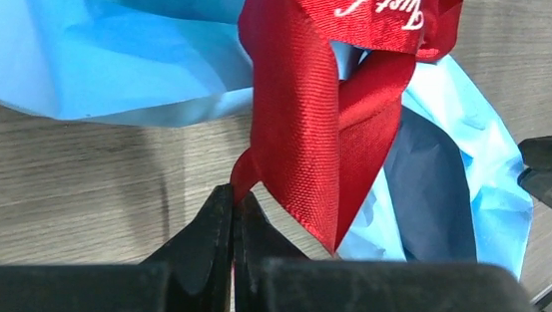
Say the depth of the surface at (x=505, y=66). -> Around 337 millimetres.
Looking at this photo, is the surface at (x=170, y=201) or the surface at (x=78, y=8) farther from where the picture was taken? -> The surface at (x=170, y=201), I'd say.
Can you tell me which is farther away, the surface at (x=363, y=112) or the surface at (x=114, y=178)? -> The surface at (x=114, y=178), it's more distant.
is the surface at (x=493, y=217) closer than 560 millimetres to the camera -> Yes.
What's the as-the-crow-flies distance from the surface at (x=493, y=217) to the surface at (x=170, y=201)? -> It comes to 179 millimetres.
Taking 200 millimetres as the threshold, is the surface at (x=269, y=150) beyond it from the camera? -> No.
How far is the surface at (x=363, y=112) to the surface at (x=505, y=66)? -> Straight line: 277 millimetres.
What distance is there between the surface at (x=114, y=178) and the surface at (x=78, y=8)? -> Looks like 65 millimetres.
